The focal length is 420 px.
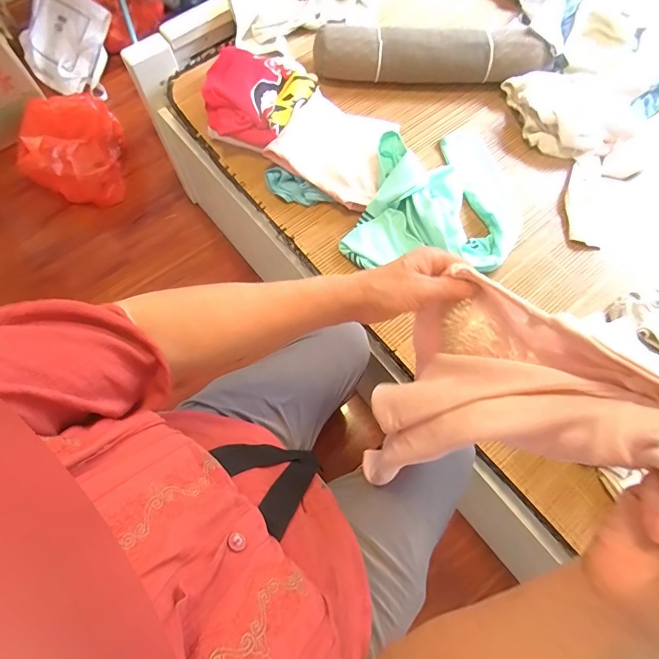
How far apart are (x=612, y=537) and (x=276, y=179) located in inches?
30.43

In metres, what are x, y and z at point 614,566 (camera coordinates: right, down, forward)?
(0.154, 0.129, 0.226)

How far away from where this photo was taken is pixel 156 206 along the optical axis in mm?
1345

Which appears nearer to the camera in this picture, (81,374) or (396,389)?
(81,374)

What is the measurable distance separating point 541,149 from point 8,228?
150.4 cm

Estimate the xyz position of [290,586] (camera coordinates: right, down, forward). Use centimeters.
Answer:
(-2.7, 17.6, 28.6)

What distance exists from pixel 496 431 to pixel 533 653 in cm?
13.8

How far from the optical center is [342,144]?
0.815 meters

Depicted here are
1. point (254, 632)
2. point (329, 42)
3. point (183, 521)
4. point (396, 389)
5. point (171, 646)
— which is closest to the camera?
point (171, 646)

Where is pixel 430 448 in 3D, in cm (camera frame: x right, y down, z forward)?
(9.8, 11.5, 40.1)

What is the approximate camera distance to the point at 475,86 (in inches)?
36.94

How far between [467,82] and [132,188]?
107.7cm

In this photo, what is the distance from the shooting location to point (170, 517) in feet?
0.870

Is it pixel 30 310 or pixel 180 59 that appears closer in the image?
pixel 30 310

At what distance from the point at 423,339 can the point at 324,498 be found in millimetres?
215

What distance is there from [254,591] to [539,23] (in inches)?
48.70

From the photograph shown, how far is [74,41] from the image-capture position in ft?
4.648

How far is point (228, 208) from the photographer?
129.0 centimetres

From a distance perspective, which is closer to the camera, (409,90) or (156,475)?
(156,475)

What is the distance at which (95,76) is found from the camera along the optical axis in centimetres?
143.2

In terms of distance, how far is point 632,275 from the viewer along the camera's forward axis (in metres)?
0.780

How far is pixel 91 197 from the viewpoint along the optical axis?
1282 mm

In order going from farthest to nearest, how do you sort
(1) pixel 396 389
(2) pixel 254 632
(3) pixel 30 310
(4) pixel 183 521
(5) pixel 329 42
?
(5) pixel 329 42 → (1) pixel 396 389 → (3) pixel 30 310 → (4) pixel 183 521 → (2) pixel 254 632
